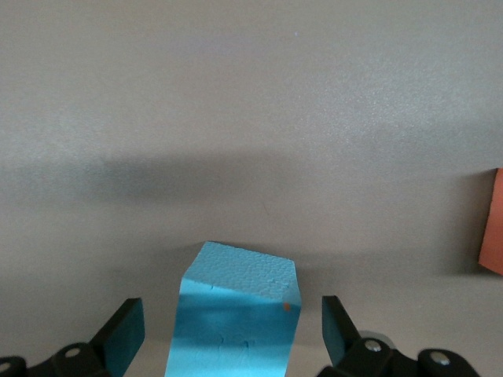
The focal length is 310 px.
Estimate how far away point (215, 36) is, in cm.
18.4
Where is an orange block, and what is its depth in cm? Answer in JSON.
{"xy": [491, 253], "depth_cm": 18.2}
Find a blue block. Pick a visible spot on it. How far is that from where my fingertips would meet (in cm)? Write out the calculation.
Where the fingertips would meet: at (233, 300), depth ≈ 16.4 cm
Blue block: at (238, 310), depth ≈ 14.4 cm
Ahead = object depth - fingertip depth = 14.4 - 16.4 = -2.0 cm
Right of the fingertips ≈ 0.4 cm
Down from the fingertips ≈ -0.3 cm
Distance = √(ahead² + right² + down²) = √((-2.0)² + 0.4² + (-0.3)²) = 2.1 cm
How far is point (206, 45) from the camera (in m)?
0.185
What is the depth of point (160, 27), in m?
0.185
